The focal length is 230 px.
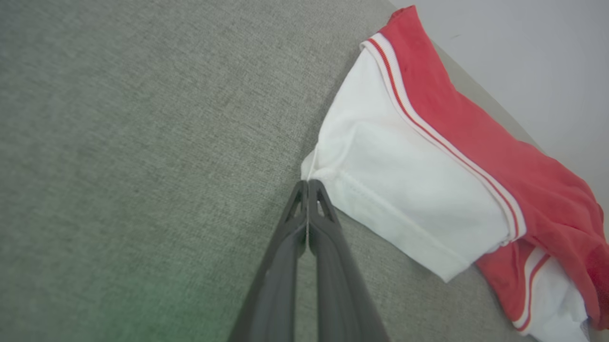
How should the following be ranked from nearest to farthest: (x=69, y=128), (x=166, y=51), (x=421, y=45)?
(x=69, y=128), (x=166, y=51), (x=421, y=45)

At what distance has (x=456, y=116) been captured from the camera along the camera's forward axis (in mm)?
197

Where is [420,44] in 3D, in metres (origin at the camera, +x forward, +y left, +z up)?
(0.170, -0.087, 0.104)

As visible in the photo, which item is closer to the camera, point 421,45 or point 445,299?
point 445,299

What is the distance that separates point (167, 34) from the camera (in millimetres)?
108

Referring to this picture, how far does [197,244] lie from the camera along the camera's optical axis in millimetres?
91

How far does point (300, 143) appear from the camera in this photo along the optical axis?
0.403 feet

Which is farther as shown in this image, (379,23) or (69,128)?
(379,23)

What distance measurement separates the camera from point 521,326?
153 millimetres

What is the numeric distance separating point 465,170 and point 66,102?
0.202 m

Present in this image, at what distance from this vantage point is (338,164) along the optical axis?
4.81 inches

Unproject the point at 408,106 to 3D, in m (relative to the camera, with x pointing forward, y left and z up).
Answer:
(0.168, -0.076, 0.056)

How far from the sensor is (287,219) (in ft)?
0.273

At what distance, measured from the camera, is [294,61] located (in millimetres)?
140

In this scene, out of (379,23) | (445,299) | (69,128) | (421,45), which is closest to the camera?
(69,128)

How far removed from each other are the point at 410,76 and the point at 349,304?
173 mm

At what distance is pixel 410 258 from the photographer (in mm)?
136

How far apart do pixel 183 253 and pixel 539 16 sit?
697 millimetres

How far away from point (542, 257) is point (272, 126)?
247mm

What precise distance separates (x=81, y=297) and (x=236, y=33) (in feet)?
0.453

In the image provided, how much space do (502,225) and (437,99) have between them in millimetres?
107

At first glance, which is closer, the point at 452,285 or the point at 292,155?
the point at 292,155

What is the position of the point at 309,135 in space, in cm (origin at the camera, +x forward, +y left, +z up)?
(12.7, -0.2, 2.6)
